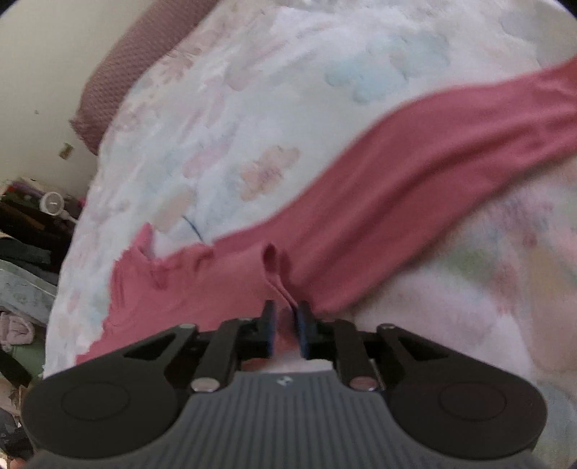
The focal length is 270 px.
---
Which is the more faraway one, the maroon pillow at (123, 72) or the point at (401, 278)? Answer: I think the maroon pillow at (123, 72).
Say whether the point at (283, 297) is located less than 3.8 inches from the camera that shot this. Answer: no
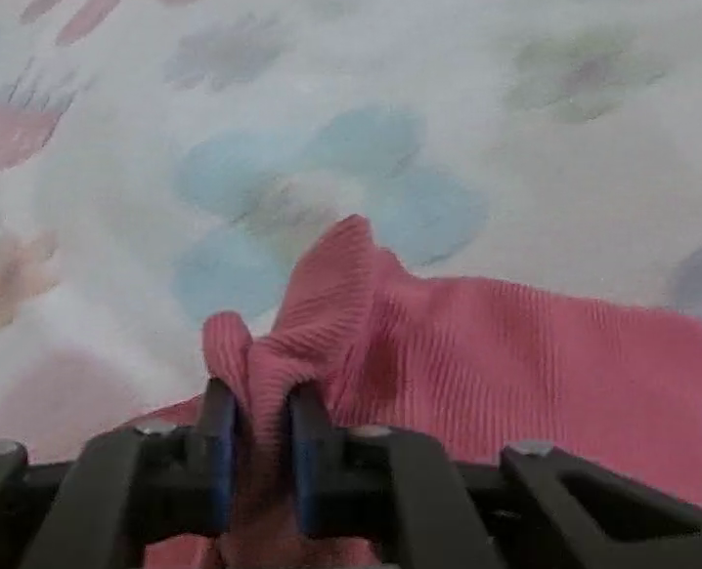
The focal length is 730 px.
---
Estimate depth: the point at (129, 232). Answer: Roughly 15.2 inches.
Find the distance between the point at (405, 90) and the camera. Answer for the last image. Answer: It's roughly 14.7 inches from the lens.
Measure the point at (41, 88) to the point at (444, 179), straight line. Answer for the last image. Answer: 14.3 inches or so.
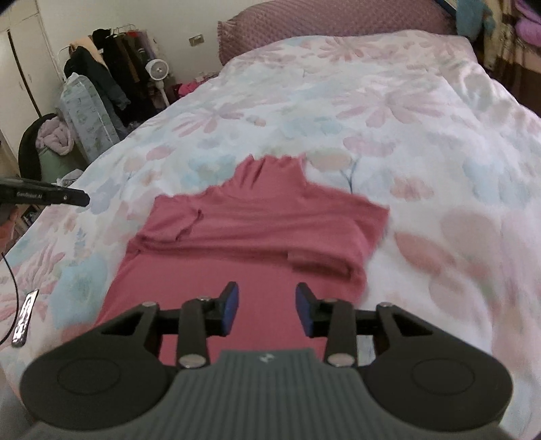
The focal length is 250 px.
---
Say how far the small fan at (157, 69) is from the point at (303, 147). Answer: Approximately 91.4 inches.
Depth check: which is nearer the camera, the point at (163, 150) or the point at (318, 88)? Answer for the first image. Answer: The point at (318, 88), by the look of it.
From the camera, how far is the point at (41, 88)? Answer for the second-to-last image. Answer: Roughly 20.7 inches.
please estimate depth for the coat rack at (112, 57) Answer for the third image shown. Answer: Approximately 65.4 inches.
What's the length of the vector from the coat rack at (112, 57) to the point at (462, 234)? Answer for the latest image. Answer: Best guess: 109.9 inches.
